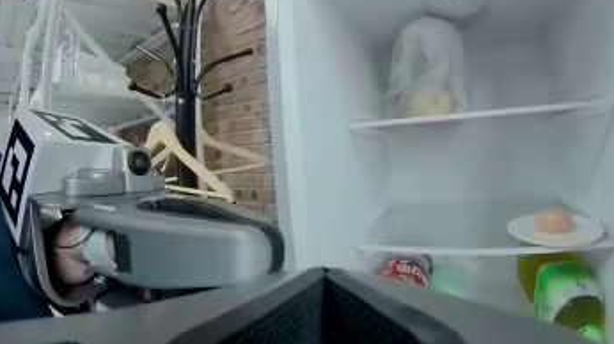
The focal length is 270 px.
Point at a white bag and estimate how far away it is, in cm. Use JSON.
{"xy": [428, 61], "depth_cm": 46.0}
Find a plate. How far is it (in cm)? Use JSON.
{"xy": [522, 227], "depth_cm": 37.5}
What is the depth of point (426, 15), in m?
0.446
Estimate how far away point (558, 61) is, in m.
0.444
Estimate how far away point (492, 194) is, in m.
0.582
